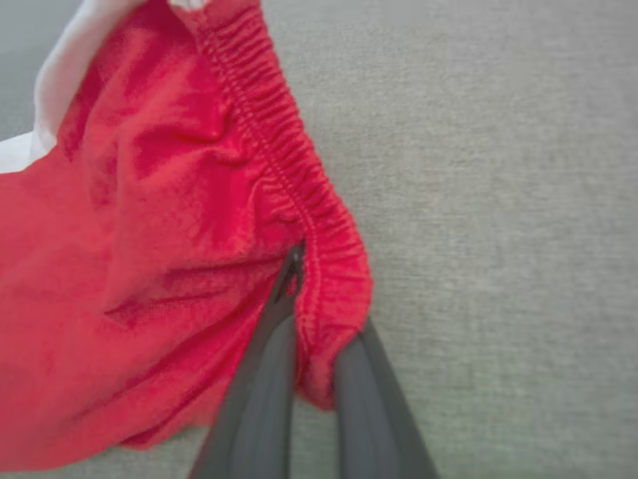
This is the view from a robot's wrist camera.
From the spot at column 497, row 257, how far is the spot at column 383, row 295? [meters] Estimated: 0.042 meters.
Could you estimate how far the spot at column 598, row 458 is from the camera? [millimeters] 85 millimeters.
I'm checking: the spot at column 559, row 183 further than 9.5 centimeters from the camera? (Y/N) Y.
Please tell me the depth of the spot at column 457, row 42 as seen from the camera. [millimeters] 167 millimeters from the camera.
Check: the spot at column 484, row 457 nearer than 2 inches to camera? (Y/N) N.
